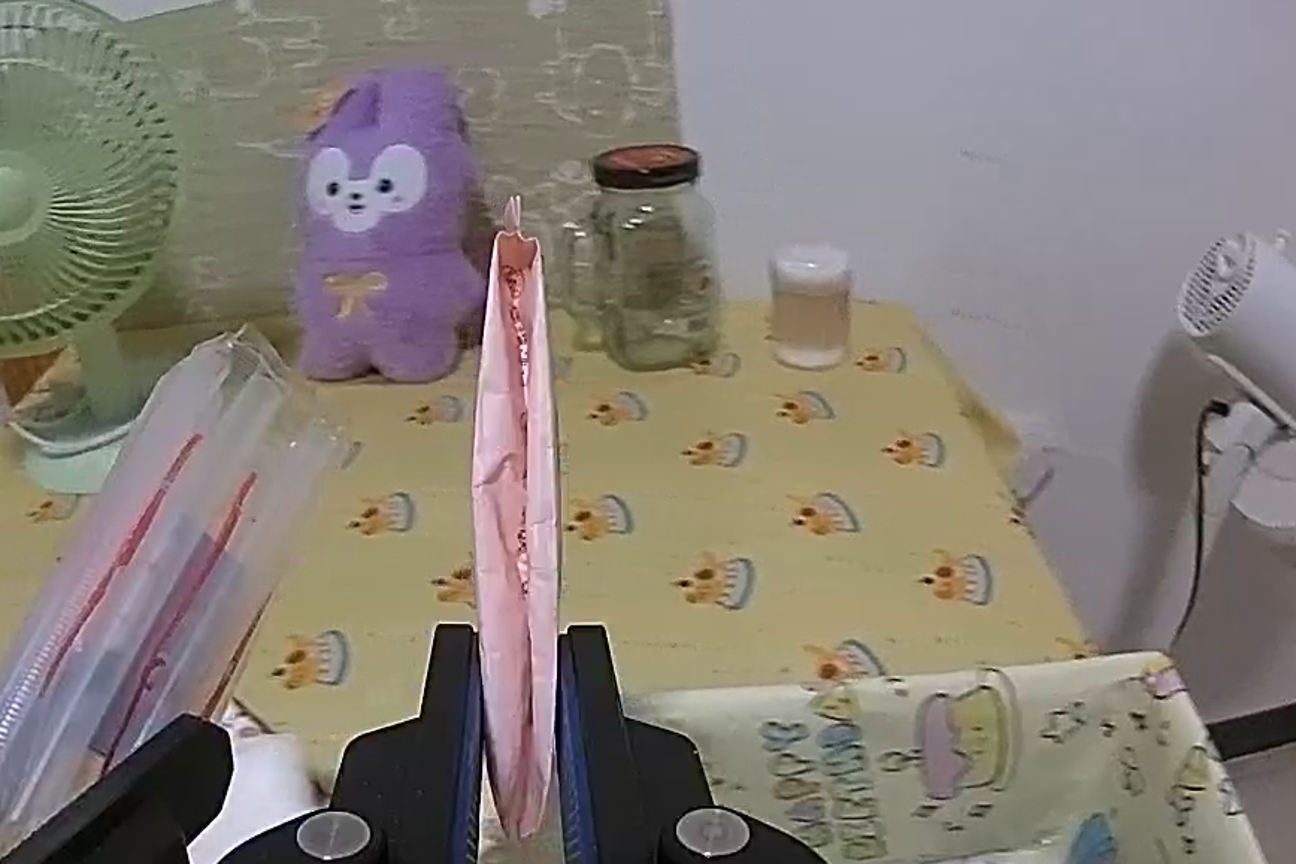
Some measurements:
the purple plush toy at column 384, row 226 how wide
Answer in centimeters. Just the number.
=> 12.4
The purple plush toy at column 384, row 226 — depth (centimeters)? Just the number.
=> 60.9
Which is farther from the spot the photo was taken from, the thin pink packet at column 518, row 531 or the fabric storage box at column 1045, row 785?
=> fabric storage box
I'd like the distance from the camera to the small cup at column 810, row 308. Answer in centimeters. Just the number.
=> 58.1
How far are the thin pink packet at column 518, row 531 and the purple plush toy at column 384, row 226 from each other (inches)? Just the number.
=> 20.7
